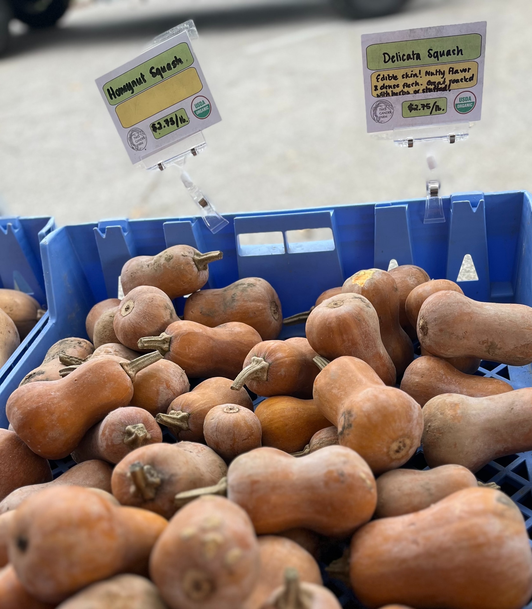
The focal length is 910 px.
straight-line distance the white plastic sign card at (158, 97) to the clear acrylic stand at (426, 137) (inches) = 12.6
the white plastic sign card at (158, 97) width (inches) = 5.3
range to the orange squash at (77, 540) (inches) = 28.0
